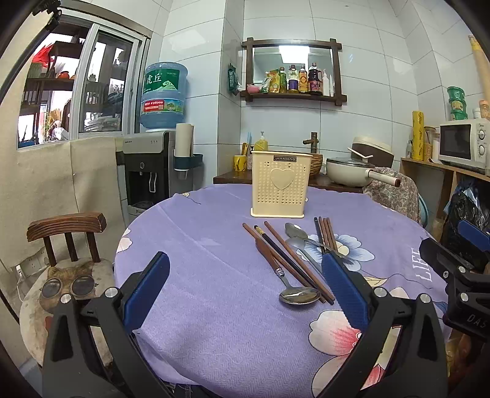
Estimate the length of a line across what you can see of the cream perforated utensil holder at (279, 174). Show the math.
True span ≈ 13.2 cm
Opposite edges: (252, 183), (307, 185)
Span in the image = sqrt((307 - 252)^2 + (185 - 183)^2) = 55 px
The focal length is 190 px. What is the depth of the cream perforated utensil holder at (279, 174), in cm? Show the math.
Distance from the camera = focal length * true span / span in the image = 190 * 13.2 / 55 = 45.6 cm
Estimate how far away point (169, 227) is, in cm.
37.0
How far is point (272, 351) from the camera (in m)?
0.12
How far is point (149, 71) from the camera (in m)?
0.76
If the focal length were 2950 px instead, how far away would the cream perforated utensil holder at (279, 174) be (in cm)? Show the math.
Distance from the camera = focal length * true span / span in the image = 2950 * 13.2 / 55 = 708.0 cm
